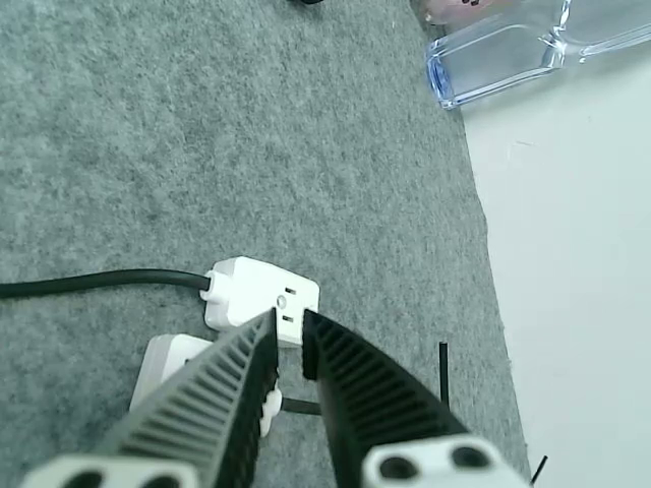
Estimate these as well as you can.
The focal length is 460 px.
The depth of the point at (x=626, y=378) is 39.1 cm.
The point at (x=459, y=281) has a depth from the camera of 33.5 cm.
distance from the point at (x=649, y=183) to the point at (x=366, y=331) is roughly 28.0 cm
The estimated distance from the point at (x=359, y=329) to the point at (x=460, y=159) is 18.6 cm.
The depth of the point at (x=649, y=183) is 36.2 cm.
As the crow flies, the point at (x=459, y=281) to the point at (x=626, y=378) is 19.0 cm.
